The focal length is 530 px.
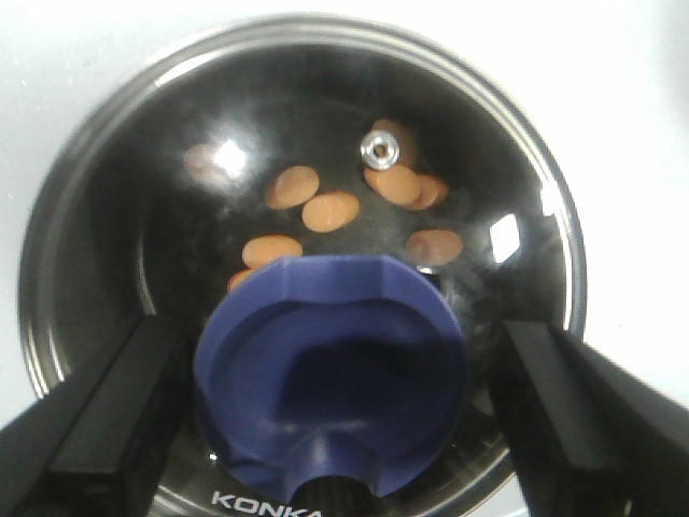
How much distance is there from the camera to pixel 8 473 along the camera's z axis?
0.220 feet

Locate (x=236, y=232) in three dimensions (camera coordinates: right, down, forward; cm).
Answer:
(-5.0, -0.1, 24.3)

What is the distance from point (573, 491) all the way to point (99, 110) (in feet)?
0.476

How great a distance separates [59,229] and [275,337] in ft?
0.278

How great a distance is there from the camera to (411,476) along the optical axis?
0.351 feet

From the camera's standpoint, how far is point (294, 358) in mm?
112

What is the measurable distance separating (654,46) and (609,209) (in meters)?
0.079

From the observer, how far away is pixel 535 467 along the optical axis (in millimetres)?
82

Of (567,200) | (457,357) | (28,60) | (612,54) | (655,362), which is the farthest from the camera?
(655,362)

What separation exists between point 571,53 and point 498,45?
0.036m

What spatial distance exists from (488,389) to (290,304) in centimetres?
4.7

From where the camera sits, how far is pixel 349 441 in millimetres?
111

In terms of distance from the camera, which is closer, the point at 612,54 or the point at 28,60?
the point at 28,60

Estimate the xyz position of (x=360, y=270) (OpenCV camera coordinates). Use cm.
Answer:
(0.3, 0.8, 11.1)

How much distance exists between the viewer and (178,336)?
10.0 centimetres

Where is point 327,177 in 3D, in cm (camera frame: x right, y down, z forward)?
(-0.8, -2.6, 23.9)

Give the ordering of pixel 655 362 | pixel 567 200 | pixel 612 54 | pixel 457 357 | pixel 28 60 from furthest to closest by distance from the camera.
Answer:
pixel 655 362 → pixel 612 54 → pixel 28 60 → pixel 567 200 → pixel 457 357

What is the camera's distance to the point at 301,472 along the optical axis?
10.3cm

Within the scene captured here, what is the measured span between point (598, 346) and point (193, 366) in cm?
23.9

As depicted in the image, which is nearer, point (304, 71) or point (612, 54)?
point (304, 71)

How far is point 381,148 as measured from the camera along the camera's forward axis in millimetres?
235

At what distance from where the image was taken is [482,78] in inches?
6.43

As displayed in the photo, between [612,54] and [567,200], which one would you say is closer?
[567,200]
